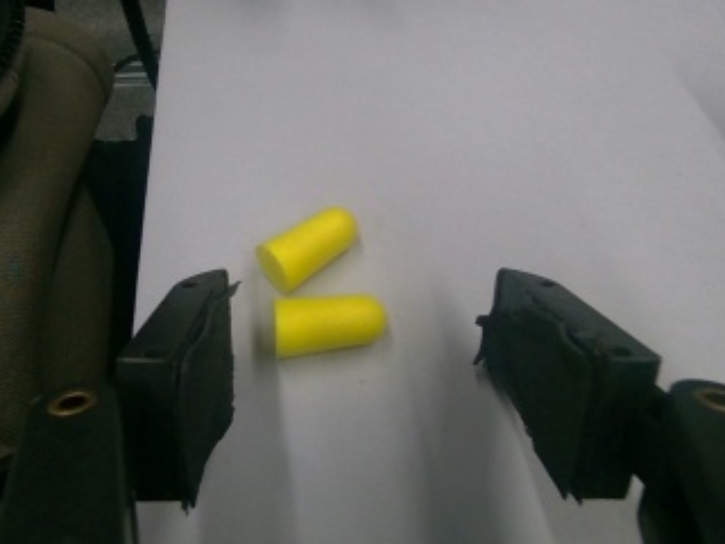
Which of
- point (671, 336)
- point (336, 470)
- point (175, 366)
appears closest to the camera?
point (175, 366)

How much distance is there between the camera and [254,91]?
0.15m

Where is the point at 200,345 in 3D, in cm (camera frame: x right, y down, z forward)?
(-2.3, 1.0, 6.8)

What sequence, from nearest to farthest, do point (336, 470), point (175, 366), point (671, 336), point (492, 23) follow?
point (175, 366) < point (336, 470) < point (671, 336) < point (492, 23)

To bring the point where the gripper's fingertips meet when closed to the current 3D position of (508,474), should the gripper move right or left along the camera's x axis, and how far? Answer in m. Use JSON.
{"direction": "right", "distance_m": 0.030}

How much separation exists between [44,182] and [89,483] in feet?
0.36

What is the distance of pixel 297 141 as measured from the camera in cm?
14.1

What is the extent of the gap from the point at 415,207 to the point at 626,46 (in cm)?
10.6

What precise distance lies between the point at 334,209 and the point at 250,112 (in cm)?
4.9

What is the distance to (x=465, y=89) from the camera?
158 mm

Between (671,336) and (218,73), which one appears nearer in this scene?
(671,336)

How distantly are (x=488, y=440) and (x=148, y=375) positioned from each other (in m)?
0.07

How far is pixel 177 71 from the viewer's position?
15.1 centimetres

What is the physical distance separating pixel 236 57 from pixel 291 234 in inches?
3.15

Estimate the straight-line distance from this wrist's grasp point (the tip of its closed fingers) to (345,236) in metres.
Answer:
0.02

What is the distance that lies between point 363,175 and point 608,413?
0.09 m

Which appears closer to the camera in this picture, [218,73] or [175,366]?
[175,366]

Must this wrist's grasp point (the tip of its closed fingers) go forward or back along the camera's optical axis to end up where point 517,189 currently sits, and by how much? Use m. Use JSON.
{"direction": "forward", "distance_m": 0.026}

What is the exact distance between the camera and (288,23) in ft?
0.55

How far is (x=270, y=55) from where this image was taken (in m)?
0.16

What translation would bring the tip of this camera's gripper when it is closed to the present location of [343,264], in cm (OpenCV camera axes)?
(-0.3, -0.9, 0.9)

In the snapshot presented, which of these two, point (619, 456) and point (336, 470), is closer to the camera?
point (619, 456)

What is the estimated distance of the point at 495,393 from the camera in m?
0.11

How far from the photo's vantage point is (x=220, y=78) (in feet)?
0.50

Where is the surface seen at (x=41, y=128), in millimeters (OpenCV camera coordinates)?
(-92, -41, 133)

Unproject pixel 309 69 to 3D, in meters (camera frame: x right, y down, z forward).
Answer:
(-0.017, -0.065, 0.157)

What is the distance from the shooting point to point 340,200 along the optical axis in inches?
5.17
